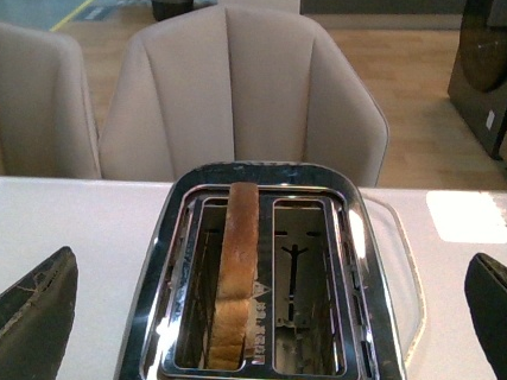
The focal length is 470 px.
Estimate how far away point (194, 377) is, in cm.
23.9
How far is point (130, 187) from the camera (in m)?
0.717
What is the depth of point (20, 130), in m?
0.839
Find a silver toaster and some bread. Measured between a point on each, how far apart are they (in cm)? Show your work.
Silver toaster: at (261, 299), depth: about 27.8 cm
Bread: at (234, 268), depth: about 25.5 cm
Difference across the image: about 2.9 cm
Depth difference = 27.8 - 25.5 = 2.3 cm
Straight-line distance = sqrt(difference across the image^2 + depth difference^2) = sqrt(2.9^2 + 2.3^2) = 3.7 cm
